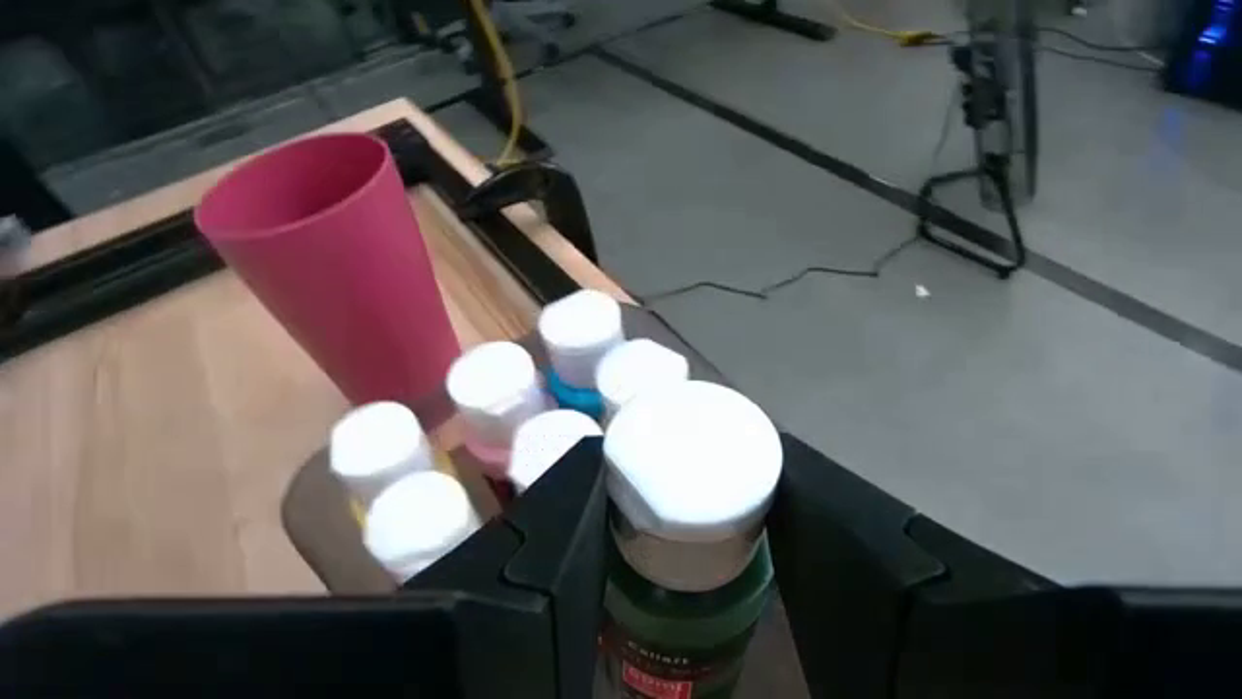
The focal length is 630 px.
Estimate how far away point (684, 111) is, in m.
2.437
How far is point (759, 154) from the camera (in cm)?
213.7
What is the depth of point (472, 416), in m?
0.194
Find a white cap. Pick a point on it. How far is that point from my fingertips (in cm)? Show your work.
Where the fingertips would meet: at (696, 459), depth ≈ 10.9 cm
White cap: at (579, 321), depth ≈ 20.7 cm
Ahead = object depth − fingertip depth = 20.7 − 10.9 = 9.8 cm
Right of the fingertips ≈ -2.9 cm
Down from the fingertips ≈ -2.9 cm
Total distance = √(ahead² + right² + down²) = √(9.8² + (-2.9)² + (-2.9)²) = 10.6 cm
